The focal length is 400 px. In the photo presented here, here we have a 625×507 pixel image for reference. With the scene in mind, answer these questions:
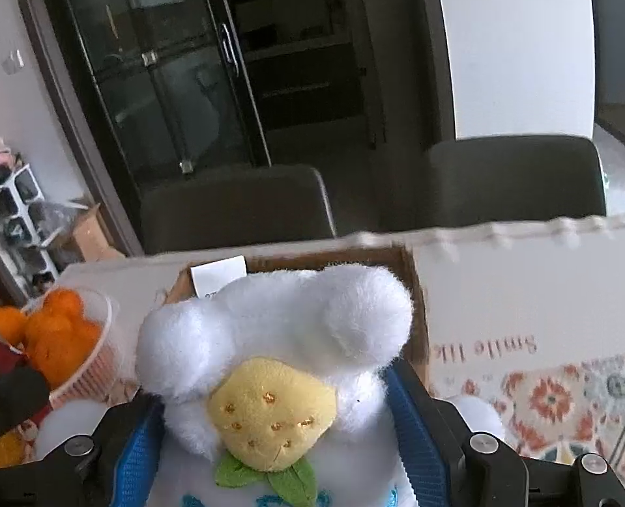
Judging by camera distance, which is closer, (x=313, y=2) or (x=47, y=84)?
(x=47, y=84)

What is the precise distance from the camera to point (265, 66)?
2990mm

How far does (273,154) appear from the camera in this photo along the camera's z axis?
9.821 ft

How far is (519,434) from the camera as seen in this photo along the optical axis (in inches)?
13.14

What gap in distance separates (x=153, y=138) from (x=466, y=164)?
137.6 centimetres

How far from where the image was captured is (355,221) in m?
2.022

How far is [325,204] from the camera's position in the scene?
0.668 meters

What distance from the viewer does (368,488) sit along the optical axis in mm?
85

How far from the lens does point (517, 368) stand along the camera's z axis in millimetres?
399

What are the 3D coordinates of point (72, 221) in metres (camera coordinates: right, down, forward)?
(-1.078, -0.150, 1.574)

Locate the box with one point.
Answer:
(414, 295)

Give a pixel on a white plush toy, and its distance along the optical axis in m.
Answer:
(280, 399), 0.077 m

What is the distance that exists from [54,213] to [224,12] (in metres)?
1.146

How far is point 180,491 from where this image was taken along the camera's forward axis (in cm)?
8.3

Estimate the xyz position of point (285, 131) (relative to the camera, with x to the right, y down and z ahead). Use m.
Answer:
(-0.225, -1.051, 3.352)

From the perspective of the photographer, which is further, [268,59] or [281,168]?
[268,59]

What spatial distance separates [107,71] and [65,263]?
927 mm

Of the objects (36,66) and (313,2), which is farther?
(313,2)

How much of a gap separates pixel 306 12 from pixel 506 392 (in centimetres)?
335.3
